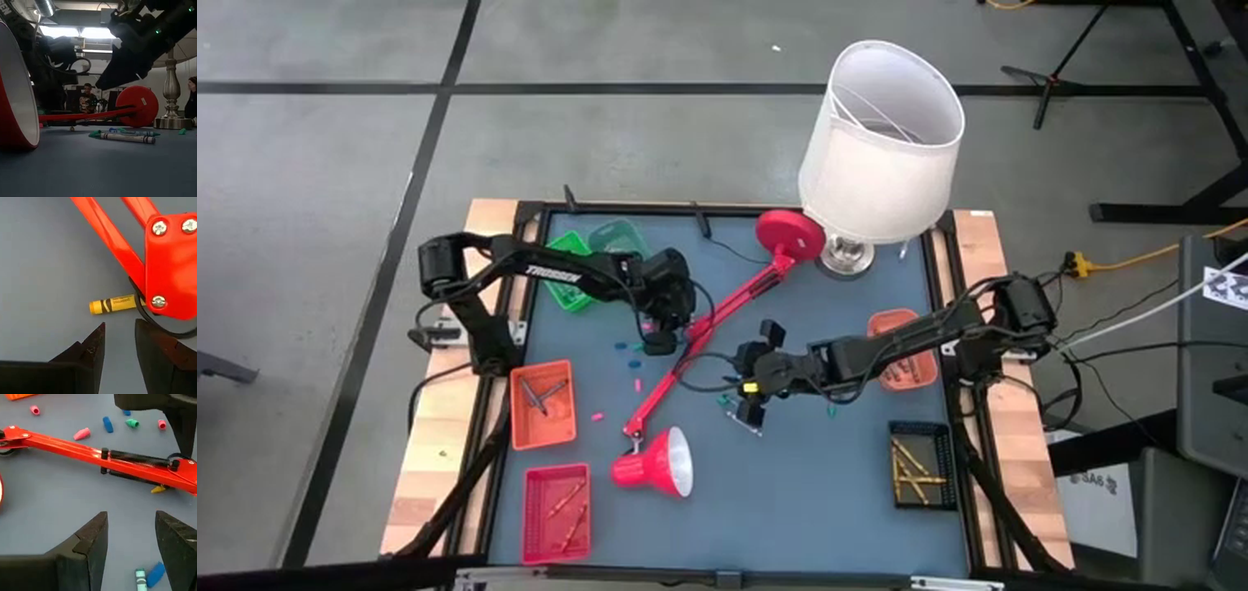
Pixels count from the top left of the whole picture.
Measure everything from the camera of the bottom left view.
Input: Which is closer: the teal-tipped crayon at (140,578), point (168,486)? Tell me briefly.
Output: Closer: the teal-tipped crayon at (140,578)
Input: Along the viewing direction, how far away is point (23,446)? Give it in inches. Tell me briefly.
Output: 9.2 inches, roughly.
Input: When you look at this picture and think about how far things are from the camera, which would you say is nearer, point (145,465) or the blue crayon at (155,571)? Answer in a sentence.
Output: The blue crayon at (155,571) is nearer.
